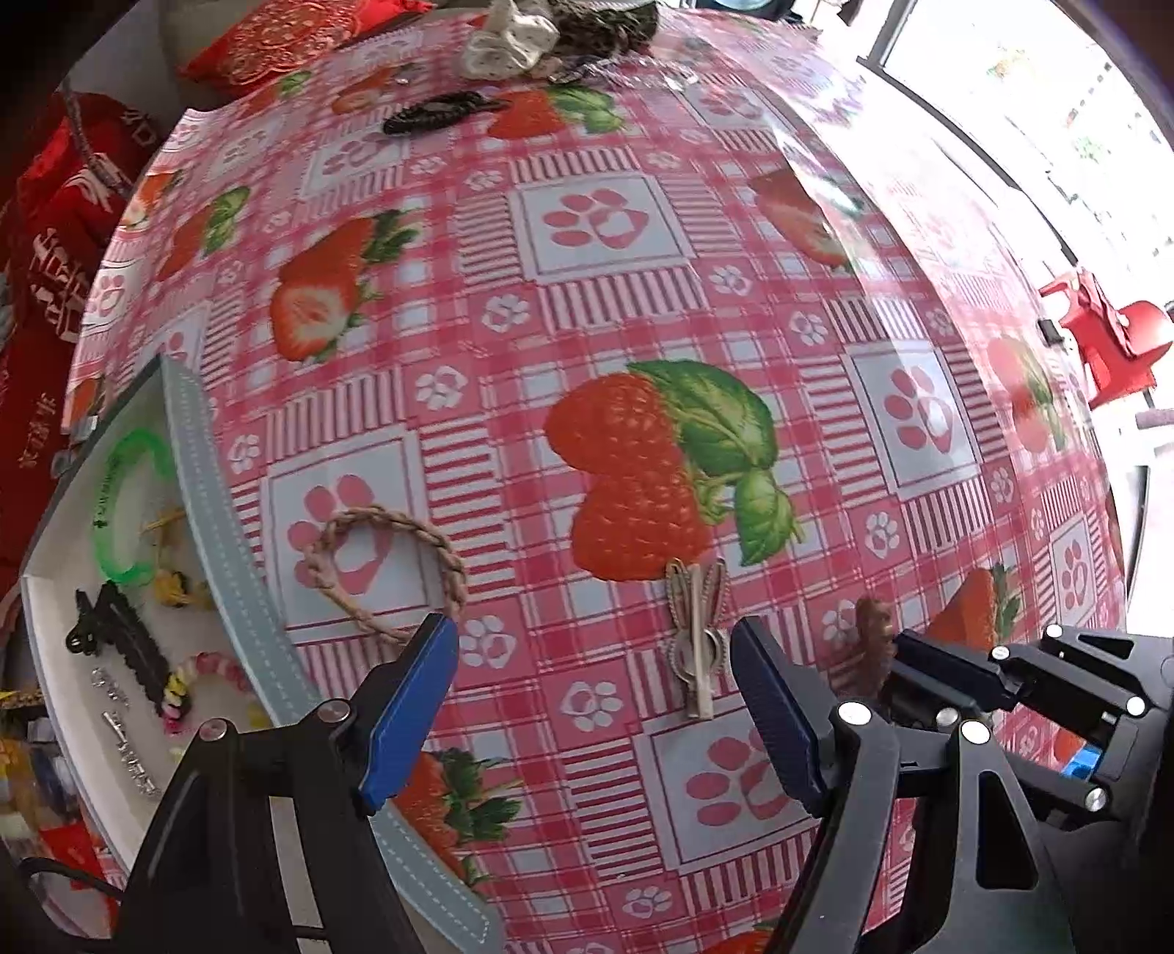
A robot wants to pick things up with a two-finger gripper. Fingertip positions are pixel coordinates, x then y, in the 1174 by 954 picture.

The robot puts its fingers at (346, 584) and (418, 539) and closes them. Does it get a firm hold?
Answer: No

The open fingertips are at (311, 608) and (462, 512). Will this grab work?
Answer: Yes

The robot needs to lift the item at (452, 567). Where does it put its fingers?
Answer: [[341, 641], [435, 489]]

